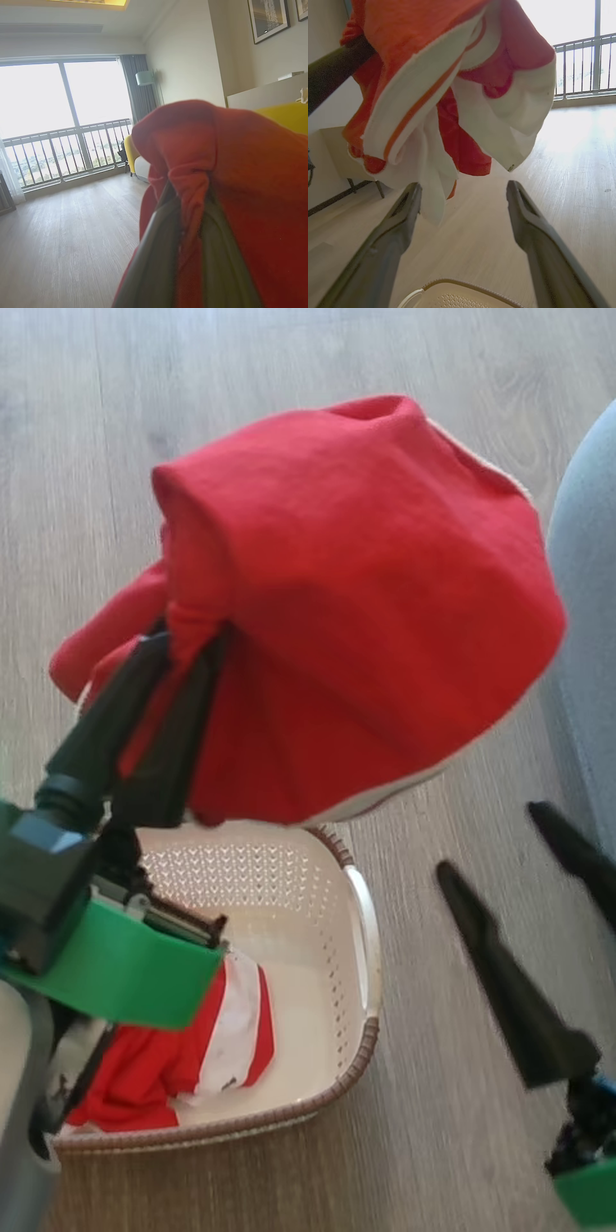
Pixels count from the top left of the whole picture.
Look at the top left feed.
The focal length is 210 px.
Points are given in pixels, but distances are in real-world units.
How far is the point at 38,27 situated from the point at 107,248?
3.04 meters

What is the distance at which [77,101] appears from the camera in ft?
11.64

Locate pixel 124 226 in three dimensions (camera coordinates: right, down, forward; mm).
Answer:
(-208, 527, 1613)

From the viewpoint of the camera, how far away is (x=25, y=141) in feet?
10.90

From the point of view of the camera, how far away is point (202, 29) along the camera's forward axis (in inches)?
90.60

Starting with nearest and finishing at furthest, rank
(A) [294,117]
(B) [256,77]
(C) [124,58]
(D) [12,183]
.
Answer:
(A) [294,117], (B) [256,77], (D) [12,183], (C) [124,58]

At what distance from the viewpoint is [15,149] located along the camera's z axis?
10.759 ft

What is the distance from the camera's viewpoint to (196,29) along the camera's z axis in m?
2.38

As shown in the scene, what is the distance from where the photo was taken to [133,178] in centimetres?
301.3

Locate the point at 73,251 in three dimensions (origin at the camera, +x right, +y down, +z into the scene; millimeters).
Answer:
(-502, 621, 1455)

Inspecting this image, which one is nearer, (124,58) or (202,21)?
(202,21)

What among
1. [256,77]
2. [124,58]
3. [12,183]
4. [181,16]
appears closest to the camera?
[256,77]

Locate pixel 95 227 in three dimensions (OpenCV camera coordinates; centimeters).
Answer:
(-43.9, 56.4, 173.3)

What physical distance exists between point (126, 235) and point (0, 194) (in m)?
2.15

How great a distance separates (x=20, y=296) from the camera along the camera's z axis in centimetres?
112.7

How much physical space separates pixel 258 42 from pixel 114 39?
238.2 cm

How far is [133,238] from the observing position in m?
1.40

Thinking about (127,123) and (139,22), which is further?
(127,123)

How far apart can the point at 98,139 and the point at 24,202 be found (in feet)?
4.32

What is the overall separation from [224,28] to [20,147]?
3130mm

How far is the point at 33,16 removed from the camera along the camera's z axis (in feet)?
8.90

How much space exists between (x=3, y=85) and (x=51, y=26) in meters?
1.05

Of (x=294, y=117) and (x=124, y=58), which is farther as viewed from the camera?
(x=124, y=58)
